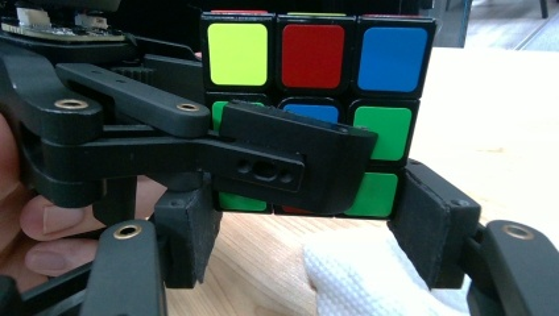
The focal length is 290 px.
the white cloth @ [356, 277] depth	0.17 meters
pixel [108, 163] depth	0.06 meters
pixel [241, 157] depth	0.07 meters
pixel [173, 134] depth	0.07 meters
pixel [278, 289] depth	0.17 meters
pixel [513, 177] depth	0.21 meters
